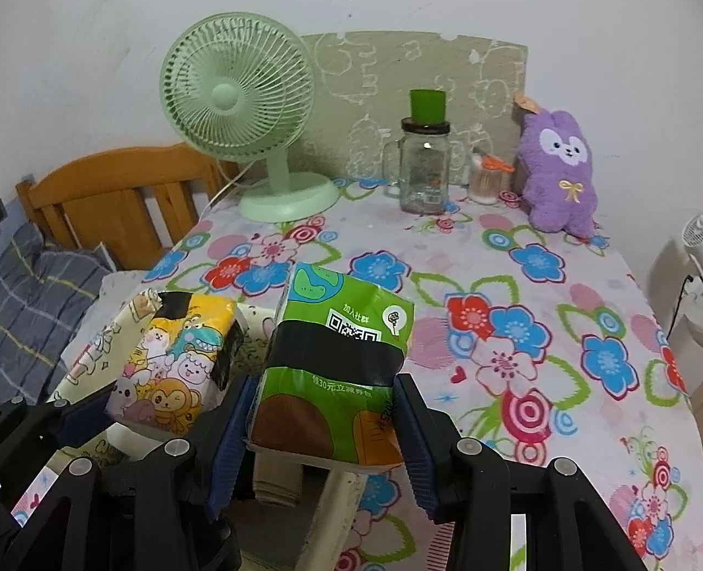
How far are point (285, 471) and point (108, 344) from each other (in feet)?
0.517

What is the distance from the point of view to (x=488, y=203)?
1.736 ft

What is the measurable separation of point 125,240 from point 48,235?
45.5 cm

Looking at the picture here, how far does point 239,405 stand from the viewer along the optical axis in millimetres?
95

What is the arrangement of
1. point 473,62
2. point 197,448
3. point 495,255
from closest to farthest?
point 197,448 < point 495,255 < point 473,62

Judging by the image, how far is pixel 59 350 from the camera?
1.911 feet

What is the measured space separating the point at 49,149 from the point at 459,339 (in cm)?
117.6

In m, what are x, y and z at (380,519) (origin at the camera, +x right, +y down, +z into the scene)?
(0.023, 0.156, 0.186)

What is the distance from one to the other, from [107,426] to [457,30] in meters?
0.646

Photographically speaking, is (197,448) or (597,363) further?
(597,363)

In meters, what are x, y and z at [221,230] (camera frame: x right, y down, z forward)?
(-0.204, -0.088, 0.499)

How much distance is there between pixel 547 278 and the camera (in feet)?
1.221

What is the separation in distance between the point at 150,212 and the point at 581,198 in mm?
936

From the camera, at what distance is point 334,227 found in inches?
18.98

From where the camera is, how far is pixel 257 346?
22.2 cm

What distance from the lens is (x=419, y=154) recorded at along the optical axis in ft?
1.447

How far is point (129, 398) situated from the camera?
119 mm

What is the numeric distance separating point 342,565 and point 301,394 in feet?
0.520

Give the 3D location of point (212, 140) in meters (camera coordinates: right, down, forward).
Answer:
(-0.183, -0.198, 0.393)

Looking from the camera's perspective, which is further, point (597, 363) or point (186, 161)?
point (186, 161)

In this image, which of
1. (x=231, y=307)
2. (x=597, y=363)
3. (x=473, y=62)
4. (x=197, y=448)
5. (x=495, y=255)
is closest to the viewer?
(x=197, y=448)

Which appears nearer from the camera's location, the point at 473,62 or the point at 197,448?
the point at 197,448

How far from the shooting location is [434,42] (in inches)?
17.45
